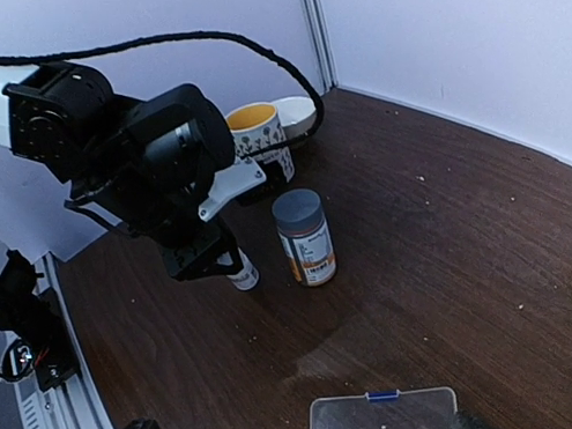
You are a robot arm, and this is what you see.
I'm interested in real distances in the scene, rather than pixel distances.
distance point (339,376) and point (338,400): It comes to 1.1 inches.
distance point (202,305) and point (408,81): It comes to 22.5 inches.
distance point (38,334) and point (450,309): It comes to 20.9 inches.
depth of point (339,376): The depth is 14.3 inches.
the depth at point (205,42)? About 27.5 inches.
